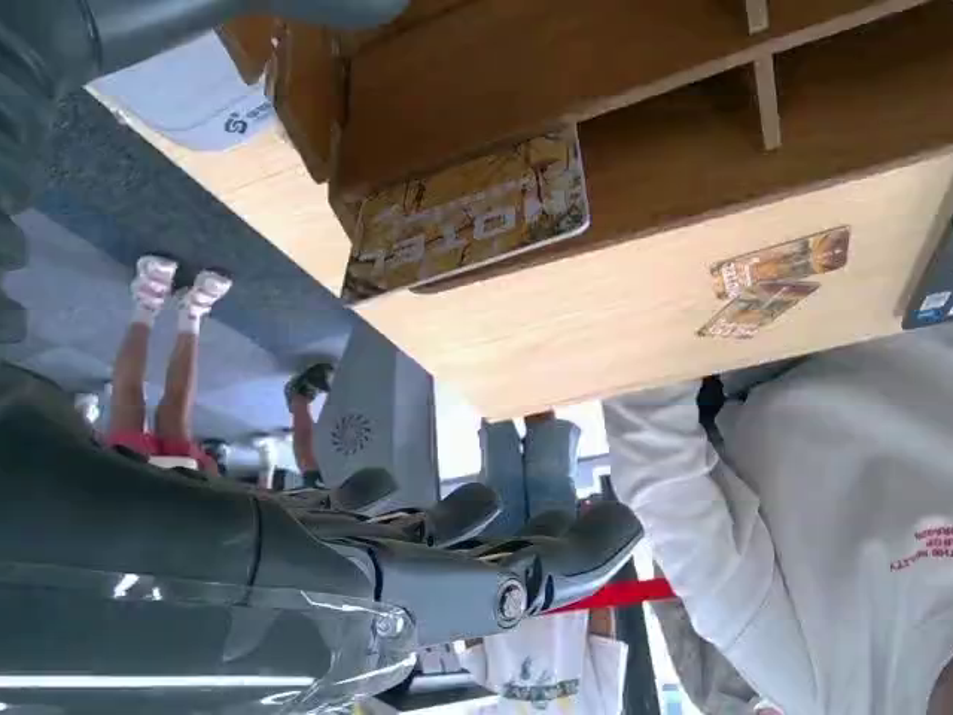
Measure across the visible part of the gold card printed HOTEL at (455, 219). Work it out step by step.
Physical size ≈ 5.4 cm
Edges: (350, 255), (584, 175)
Size in the image = √((584 − 350)² + (255 − 175)²) = 247 px
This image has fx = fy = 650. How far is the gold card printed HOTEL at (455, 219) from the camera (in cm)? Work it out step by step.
Distance from the camera = focal length × physical size / size in the image = 650 × 5.4 / 247 = 14.2 cm
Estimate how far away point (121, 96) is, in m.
0.23
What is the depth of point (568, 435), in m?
1.82
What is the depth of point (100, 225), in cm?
144.4
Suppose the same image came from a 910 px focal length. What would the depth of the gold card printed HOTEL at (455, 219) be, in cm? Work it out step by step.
Distance from the camera = focal length × physical size / size in the image = 910 × 5.4 / 247 = 19.9 cm
